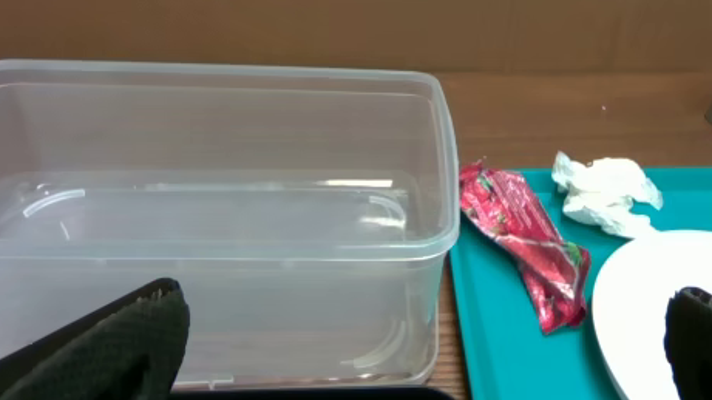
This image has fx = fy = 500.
- Homework: in the wrist camera image, how far above or below the gripper axis is the teal tray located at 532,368?
[A] 6.6 inches down
[B] 6.6 inches up
- [A] 6.6 inches down
- How far is it from the fingertips to the small white tissue located at 604,184?
[A] 56.0 inches
[B] 26.3 inches
[C] 12.3 inches
[D] 119.3 inches
- [C] 12.3 inches
- From the jaws, how far left or right is the teal tray?
[A] 2.3 inches left
[B] 2.3 inches right
- [B] 2.3 inches right
- Would the gripper still be short of the teal tray after advancing 10 inches in the direction it points?
[A] No
[B] Yes
- [A] No
